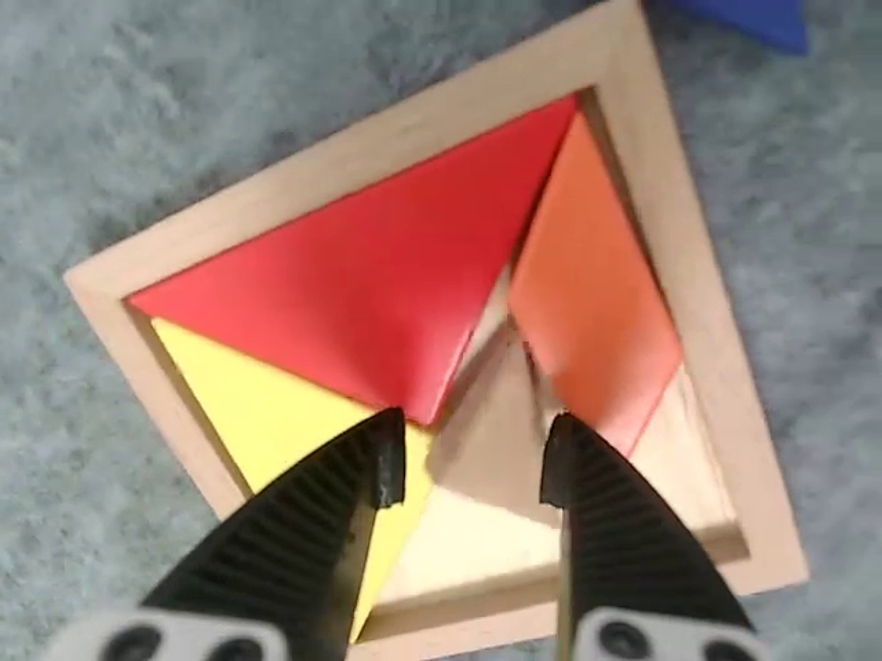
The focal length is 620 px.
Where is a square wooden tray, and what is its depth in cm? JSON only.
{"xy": [689, 276], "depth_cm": 11.0}
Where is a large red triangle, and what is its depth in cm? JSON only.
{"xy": [365, 305], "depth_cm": 11.9}
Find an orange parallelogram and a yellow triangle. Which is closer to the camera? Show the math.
Orange parallelogram: at (593, 310), depth: about 11.3 cm
Yellow triangle: at (269, 415), depth: about 13.9 cm
Comparison: 11.3 < 13.9
Closer: orange parallelogram
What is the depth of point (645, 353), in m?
0.115
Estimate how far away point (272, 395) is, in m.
0.137
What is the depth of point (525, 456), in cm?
12.7
